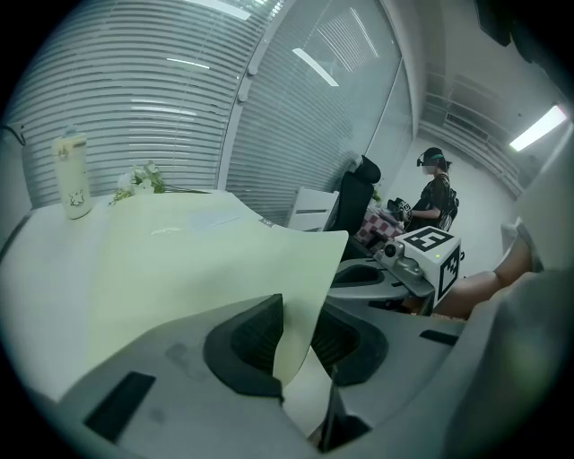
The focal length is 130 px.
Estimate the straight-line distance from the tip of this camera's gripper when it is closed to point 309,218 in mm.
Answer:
617

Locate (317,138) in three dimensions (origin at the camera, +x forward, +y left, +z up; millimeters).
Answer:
(637, -151, 484)

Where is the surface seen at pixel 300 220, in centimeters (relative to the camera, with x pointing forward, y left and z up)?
(65.9, -5.1, 3.9)

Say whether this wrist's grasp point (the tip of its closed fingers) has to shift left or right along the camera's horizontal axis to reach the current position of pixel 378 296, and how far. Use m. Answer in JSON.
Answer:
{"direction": "right", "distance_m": 0.079}

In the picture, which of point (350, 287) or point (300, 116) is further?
point (300, 116)

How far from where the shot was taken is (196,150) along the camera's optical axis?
35.2 cm

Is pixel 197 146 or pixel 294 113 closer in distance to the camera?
pixel 197 146

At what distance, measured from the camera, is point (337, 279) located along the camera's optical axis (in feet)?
0.507

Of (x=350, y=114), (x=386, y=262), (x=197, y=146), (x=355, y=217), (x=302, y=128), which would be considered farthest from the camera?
(x=355, y=217)

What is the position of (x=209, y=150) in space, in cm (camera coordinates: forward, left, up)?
(37.9, 26.9, 26.6)

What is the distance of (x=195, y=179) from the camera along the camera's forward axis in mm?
403

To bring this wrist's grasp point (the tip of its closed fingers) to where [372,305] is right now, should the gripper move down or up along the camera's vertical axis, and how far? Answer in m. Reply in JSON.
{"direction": "down", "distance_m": 0.023}

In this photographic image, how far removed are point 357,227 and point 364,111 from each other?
37.91 inches

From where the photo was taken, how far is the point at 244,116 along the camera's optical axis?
378 mm

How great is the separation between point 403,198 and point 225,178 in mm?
3407

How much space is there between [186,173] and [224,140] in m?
0.170

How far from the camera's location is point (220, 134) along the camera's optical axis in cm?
36.8

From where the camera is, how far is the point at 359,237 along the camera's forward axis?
54.13 inches

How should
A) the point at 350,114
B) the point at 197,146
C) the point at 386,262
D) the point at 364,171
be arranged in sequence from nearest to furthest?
the point at 386,262 → the point at 197,146 → the point at 350,114 → the point at 364,171

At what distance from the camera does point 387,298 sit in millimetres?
107

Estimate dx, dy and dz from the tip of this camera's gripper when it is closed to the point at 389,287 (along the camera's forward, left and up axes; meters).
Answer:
(0.008, -0.098, -0.009)

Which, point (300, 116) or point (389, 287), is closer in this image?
point (389, 287)

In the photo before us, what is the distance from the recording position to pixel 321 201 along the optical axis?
0.696m

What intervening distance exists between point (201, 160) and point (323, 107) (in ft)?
1.998

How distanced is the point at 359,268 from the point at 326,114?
76.1 cm

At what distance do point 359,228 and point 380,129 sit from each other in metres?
0.969

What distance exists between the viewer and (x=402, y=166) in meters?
2.306
